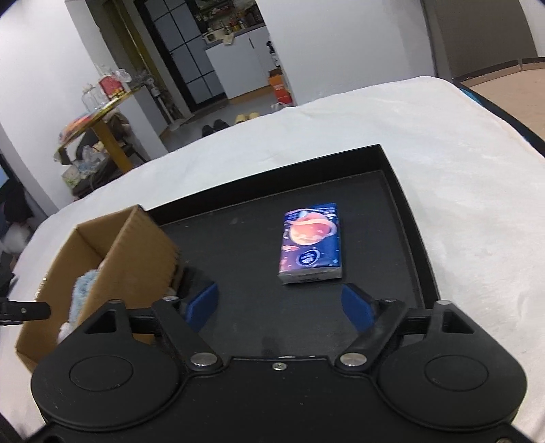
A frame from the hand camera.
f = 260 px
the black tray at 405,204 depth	19.2 cm
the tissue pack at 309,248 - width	5.0 cm
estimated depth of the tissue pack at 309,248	20.8 cm
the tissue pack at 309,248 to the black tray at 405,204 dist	8.9 cm
